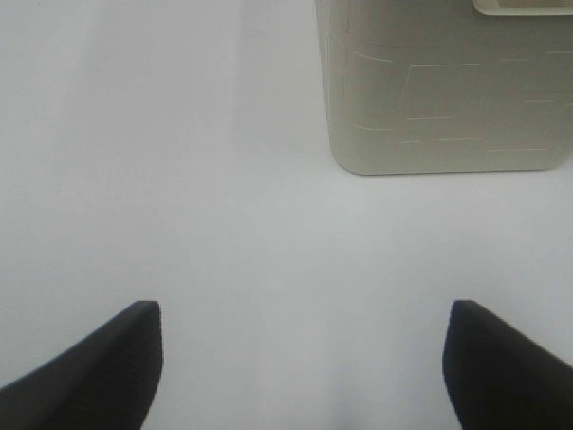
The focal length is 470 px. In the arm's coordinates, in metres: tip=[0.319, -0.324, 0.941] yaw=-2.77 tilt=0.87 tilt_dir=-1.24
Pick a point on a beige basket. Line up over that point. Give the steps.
Beige basket: pixel (455, 94)
Where the gripper would land: (280, 419)
Gap right in the image ≈ 0.114 m
Gap up in the image ≈ 0.197 m
Image right, in the arm's axes = (cos(yaw), sin(yaw)) = (cos(-2.77), sin(-2.77)) = (-0.932, -0.363)
Image up, in the arm's axes = (-sin(yaw), cos(yaw)) = (0.363, -0.932)
Move = gap right × image right + gap up × image up = 0.114 × (-0.932, -0.363) + 0.197 × (0.363, -0.932) = (-0.035, -0.225) m
Goal = tip + move = (0.319, -0.324) + (-0.035, -0.225) = (0.284, -0.549) m
Length of the move = √((-0.035)² + (-0.225)²) = 0.228 m
Lined up before the move (within 0.02 m)? 0.228 ≥ 0.02, so no
